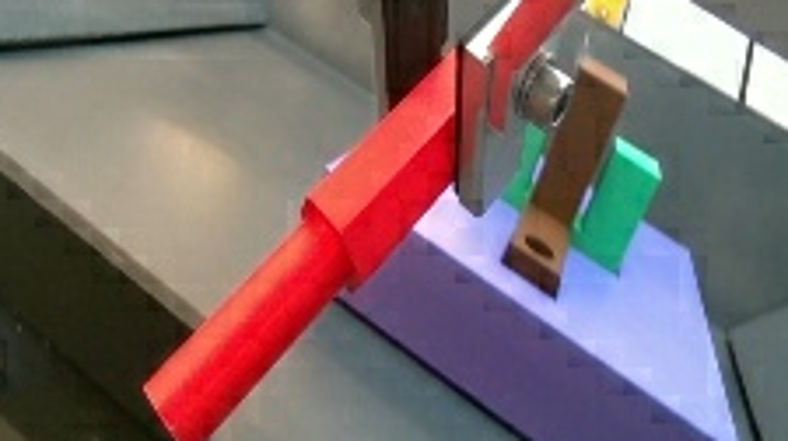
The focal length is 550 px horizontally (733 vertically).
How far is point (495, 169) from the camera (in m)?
0.136
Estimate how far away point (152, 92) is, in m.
0.396
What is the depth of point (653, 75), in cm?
51.1
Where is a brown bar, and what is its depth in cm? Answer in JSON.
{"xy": [541, 243], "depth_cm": 31.2}
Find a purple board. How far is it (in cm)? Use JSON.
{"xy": [614, 379], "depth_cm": 26.4}
